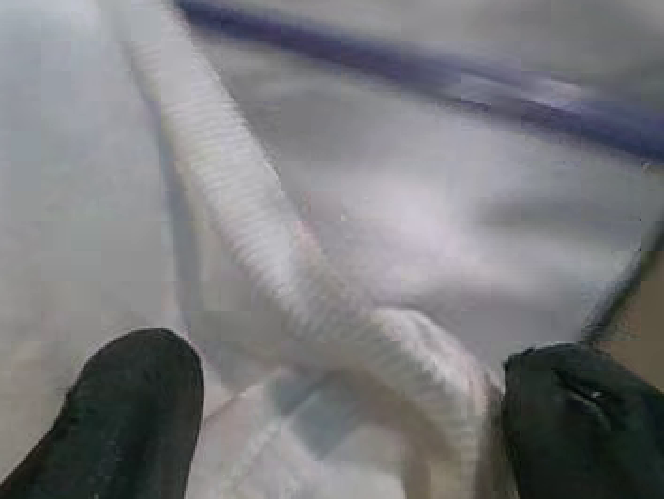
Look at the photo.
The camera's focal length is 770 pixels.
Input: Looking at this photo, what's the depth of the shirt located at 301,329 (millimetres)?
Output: approx. 105 mm
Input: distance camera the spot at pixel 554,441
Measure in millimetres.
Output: approx. 84 mm
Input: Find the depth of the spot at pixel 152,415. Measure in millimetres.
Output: approx. 77 mm
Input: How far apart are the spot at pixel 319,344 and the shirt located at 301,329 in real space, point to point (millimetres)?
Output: approx. 4 mm
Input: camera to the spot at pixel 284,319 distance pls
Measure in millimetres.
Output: approx. 107 mm
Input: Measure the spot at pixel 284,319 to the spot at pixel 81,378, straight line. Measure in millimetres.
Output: approx. 32 mm
